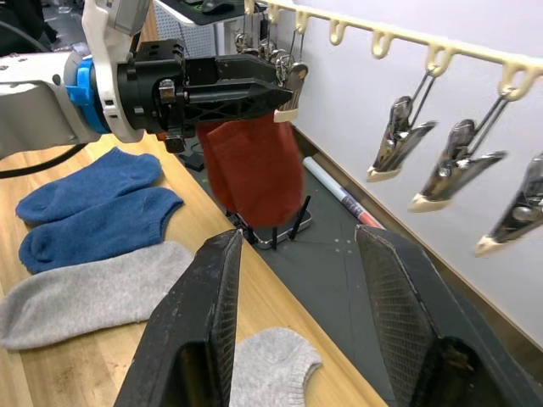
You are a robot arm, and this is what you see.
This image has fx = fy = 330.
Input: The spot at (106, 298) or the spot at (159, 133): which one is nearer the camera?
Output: The spot at (159, 133)
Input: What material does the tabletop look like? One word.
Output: Wood
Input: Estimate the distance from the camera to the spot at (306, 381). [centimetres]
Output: 31.2 cm
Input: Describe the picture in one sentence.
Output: A robot arm holds a red cloth item near a hanging rack of metal clips, with blue and grey socks lying below and another gripper's black jaws in the foreground.
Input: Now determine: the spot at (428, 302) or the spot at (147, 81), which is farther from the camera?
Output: The spot at (147, 81)
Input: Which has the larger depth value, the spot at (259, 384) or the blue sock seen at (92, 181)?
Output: The blue sock seen at (92, 181)
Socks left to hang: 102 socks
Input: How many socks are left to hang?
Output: 102 socks
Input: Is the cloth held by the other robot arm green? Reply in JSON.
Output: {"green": false, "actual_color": "red"}
